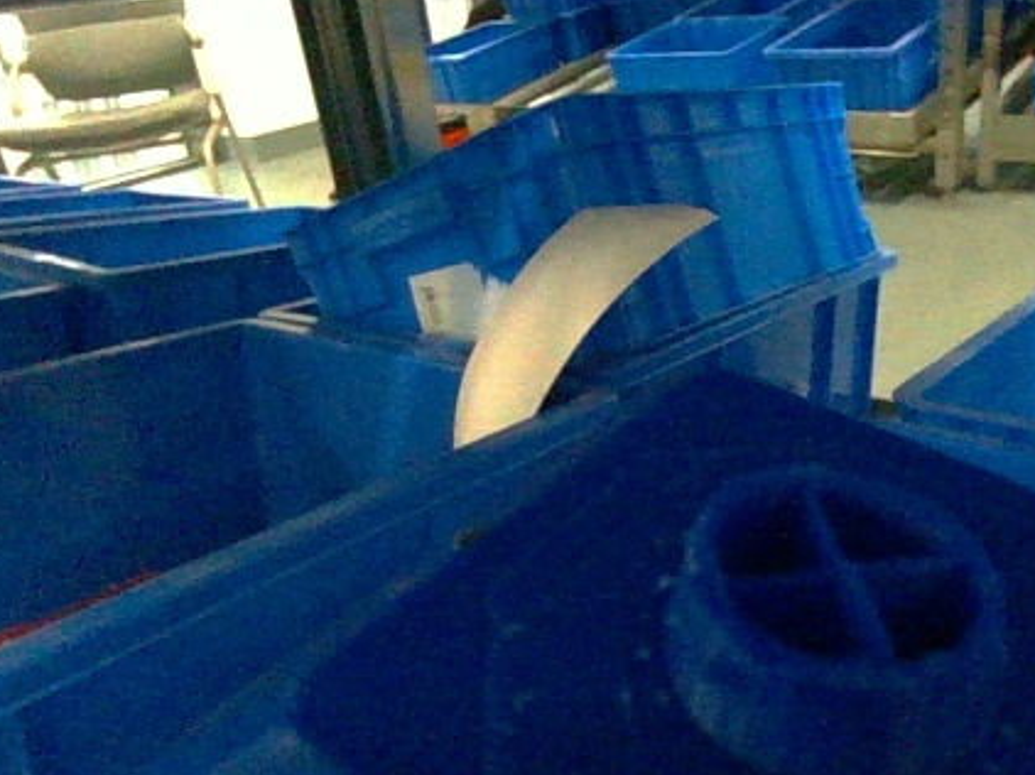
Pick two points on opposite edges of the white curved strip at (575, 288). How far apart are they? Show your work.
True size ≈ 17.3 cm
Endpoints: (454, 420), (652, 206)
Size in the image = sqrt((652 - 454)^2 + (420 - 206)^2) = 292 px
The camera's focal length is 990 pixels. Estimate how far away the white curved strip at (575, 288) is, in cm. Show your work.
Depth = focal length * true size / size in the image = 990 * 17.3 / 292 = 58.7 cm
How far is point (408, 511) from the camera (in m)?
0.440
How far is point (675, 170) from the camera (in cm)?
68.7
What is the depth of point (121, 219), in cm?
132.0
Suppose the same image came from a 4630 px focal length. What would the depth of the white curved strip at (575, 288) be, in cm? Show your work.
Depth = focal length * true size / size in the image = 4630 * 17.3 / 292 = 274.3 cm
